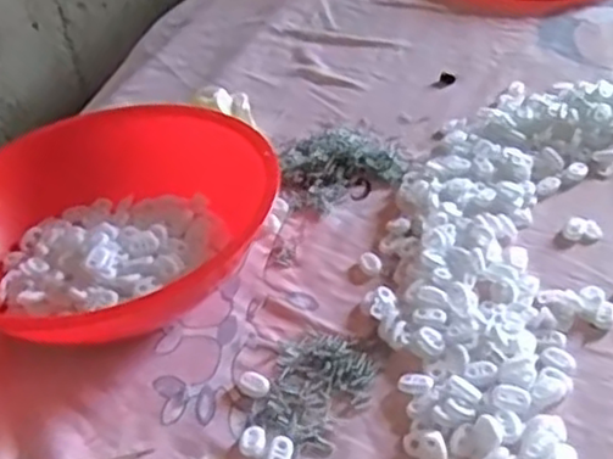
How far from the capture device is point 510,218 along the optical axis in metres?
0.613

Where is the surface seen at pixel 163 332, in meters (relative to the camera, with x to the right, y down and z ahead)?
(-0.099, 0.072, 0.568)

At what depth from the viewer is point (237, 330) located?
56.7 cm

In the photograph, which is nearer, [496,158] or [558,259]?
[558,259]

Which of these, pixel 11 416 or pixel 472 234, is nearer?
pixel 11 416

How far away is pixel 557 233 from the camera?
23.71 inches

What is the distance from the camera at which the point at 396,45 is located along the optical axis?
0.869 meters

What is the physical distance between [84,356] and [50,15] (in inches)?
25.53

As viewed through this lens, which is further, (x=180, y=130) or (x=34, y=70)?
(x=34, y=70)

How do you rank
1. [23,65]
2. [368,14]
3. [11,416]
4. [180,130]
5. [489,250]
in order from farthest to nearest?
[23,65], [368,14], [180,130], [489,250], [11,416]

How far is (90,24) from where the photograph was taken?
1143mm

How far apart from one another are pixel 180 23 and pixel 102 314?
565mm

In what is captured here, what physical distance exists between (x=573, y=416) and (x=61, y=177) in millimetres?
416

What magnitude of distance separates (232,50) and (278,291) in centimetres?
39.5

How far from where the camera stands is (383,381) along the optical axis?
1.681 ft

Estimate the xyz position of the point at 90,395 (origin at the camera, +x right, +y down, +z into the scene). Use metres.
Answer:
(-0.141, 0.109, 0.536)

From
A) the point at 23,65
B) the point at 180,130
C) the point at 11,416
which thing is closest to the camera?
the point at 11,416

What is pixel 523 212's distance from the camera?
2.030 feet

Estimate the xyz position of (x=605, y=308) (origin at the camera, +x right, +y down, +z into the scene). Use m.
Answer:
(0.198, 0.053, 0.532)

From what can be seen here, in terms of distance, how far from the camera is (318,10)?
95.0 centimetres

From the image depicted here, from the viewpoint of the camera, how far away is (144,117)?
656 millimetres

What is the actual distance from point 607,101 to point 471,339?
0.288 m

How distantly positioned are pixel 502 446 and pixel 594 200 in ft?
0.827
